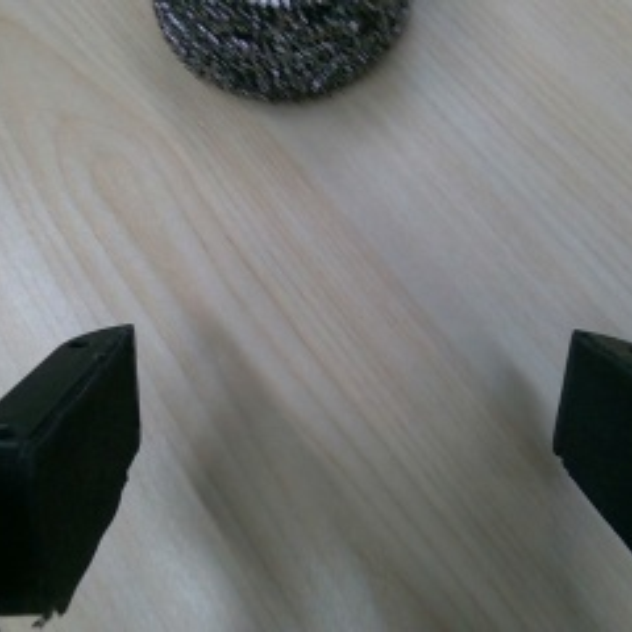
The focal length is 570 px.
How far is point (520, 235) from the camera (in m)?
0.118
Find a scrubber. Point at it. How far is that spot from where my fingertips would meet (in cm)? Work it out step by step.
Where the fingertips would meet: pixel (336, 349), depth: about 11.2 cm
Scrubber: pixel (283, 46), depth: about 12.2 cm
Forward = object depth - fingertip depth = 12.2 - 11.2 = 1.0 cm
Right of the fingertips: about -1.1 cm
Down from the fingertips: about -6.4 cm
Total distance = sqrt(forward^2 + right^2 + down^2) = sqrt(1.0^2 + (-1.1)^2 + (-6.4)^2) = 6.6 cm
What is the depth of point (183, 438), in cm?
11.8
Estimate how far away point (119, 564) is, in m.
0.114
